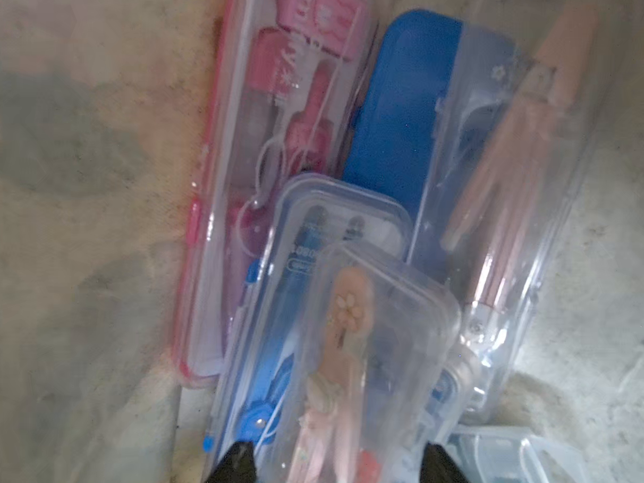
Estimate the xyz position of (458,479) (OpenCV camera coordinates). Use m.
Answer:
(0.030, 0.048, 0.074)

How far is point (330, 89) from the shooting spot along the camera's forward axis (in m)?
0.14

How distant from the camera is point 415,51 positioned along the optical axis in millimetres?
135

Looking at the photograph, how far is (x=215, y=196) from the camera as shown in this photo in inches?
5.31

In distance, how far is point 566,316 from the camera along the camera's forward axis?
0.13 meters

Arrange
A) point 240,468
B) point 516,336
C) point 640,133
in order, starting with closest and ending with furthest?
point 240,468, point 640,133, point 516,336

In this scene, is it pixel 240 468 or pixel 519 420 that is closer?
pixel 240 468

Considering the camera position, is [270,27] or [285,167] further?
[285,167]

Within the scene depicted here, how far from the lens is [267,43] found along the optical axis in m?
0.12

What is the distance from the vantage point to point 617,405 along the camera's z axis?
0.13m

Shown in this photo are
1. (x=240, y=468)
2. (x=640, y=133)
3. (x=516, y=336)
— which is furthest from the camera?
(x=516, y=336)

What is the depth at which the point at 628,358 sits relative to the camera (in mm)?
122

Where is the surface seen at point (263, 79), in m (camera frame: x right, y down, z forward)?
(-0.019, -0.051, 0.125)

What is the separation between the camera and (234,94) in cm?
12.5

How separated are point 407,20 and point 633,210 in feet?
0.33

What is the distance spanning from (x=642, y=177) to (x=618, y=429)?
0.287ft

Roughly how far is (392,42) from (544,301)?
0.11 meters

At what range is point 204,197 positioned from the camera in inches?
5.43

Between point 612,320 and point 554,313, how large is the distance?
0.02 m

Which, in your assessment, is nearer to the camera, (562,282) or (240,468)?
(240,468)

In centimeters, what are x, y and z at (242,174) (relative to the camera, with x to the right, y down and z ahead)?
(-2.9, -2.3, 13.5)

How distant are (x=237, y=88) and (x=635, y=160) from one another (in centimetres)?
13.5
